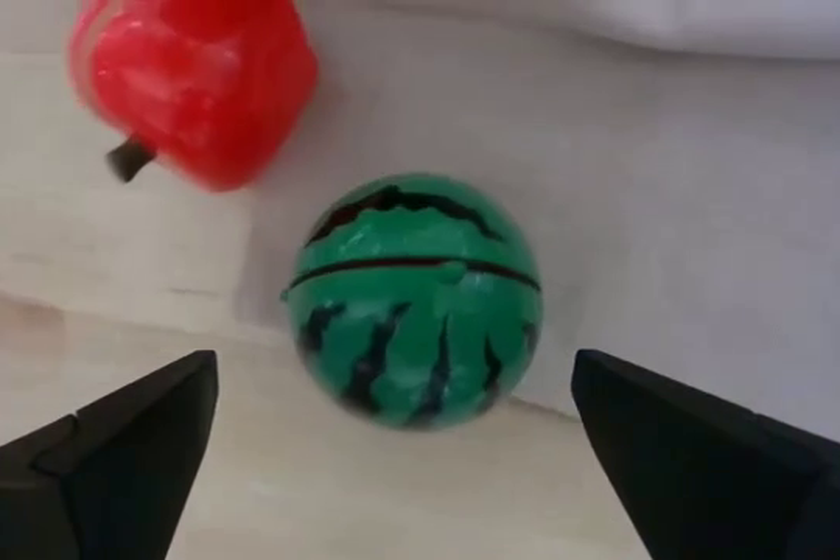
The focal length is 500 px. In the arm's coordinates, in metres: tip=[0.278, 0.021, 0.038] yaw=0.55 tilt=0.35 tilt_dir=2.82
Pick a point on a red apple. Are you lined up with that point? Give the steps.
Red apple: at (198, 86)
Where the gripper would land: (407, 370)
Gap right in the image ≈ -0.052 m
Gap up in the image ≈ 0.065 m
Image right, in the arm's axes = (cos(yaw), sin(yaw)) = (cos(0.55), sin(0.55)) = (0.853, 0.523)
Image up, in the arm's axes = (-sin(yaw), cos(yaw)) = (-0.523, 0.853)
Move = gap right × image right + gap up × image up = -0.052 × (0.853, 0.523) + 0.065 × (-0.523, 0.853) = (-0.078, 0.028) m
New position = tip + move = (0.278, 0.021) + (-0.078, 0.028) = (0.200, 0.049) m
Distance to move = √((-0.078)² + 0.028²) = 0.083 m
Lined up (within 0.02 m)? 0.083 ≥ 0.02, so no
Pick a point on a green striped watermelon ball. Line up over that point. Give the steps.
Green striped watermelon ball: at (416, 299)
Where the gripper would land: (407, 370)
Gap right in the image ≈ 0.003 m
Gap up in the image ≈ 0.016 m
Image right, in the arm's axes = (cos(yaw), sin(yaw)) = (cos(0.55), sin(0.55)) = (0.853, 0.523)
Image up, in the arm's axes = (-sin(yaw), cos(yaw)) = (-0.523, 0.853)
Move = gap right × image right + gap up × image up = 0.003 × (0.853, 0.523) + 0.016 × (-0.523, 0.853) = (-0.006, 0.015) m
New position = tip + move = (0.278, 0.021) + (-0.006, 0.015) = (0.272, 0.036) m
Distance to move = √((-0.006)² + 0.015²) = 0.016 m
Lined up before moving (within 0.02 m)? 0.016 < 0.02, so yes
